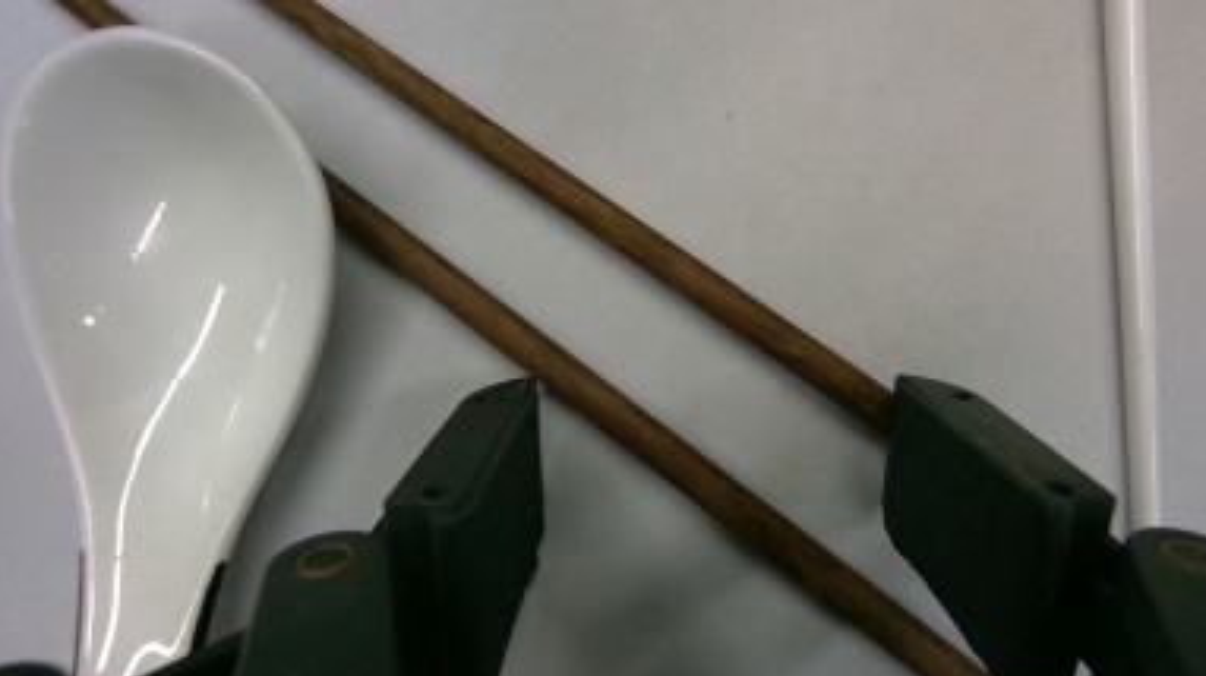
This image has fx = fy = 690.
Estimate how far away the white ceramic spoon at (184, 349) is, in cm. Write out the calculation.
Actual size ≈ 3.8 cm
Opposite edges: (46, 371), (324, 327)
Size in pixels = sqrt((324 - 46)^2 + (371 - 327)^2) = 281 px
Distance from the camera = focal length * actual size / size in pixels = 690 * 3.8 / 281 = 9.3 cm
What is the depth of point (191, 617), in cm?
9.6
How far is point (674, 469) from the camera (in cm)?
10.6
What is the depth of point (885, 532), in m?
0.108
